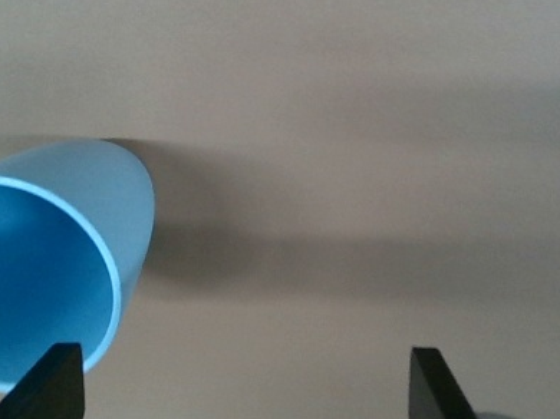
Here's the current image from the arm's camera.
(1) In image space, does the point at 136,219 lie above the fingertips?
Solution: yes
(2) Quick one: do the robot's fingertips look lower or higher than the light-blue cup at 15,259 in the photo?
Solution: lower
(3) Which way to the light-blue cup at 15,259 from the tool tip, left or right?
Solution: left
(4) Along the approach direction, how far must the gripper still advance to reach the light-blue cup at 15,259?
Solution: about 82 millimeters
